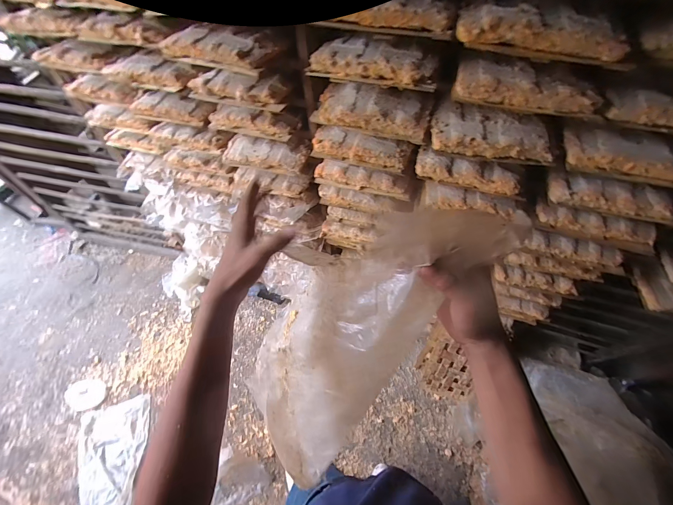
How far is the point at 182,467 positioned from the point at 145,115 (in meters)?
0.86

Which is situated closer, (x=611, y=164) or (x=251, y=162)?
(x=611, y=164)

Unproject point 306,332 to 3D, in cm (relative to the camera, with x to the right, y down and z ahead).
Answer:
(-4.2, 11.4, 41.2)

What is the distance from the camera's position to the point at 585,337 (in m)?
1.10

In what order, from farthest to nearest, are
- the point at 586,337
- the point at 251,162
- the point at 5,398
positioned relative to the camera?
the point at 5,398 → the point at 586,337 → the point at 251,162

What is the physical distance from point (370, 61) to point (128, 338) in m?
1.71

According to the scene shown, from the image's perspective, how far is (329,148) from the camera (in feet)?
2.13

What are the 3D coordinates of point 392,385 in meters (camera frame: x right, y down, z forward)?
(0.262, 0.620, 1.342)

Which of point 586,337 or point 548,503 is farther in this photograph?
point 586,337

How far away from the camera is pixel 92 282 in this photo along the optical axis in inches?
69.33

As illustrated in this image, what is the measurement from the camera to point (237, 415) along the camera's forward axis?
1259 millimetres

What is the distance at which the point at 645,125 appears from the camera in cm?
46.2

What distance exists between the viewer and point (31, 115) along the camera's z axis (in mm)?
1456

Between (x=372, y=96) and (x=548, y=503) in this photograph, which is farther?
(x=372, y=96)

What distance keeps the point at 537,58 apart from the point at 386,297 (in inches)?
16.42

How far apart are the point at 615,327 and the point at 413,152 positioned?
1026 millimetres

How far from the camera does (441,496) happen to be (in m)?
1.08

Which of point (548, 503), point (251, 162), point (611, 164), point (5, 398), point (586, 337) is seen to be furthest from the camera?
point (5, 398)

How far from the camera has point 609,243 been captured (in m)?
0.65

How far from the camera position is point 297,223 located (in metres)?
0.95

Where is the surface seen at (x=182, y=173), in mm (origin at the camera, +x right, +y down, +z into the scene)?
(-515, -265, 963)

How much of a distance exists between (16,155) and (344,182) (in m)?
1.81

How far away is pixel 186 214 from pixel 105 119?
37.9cm
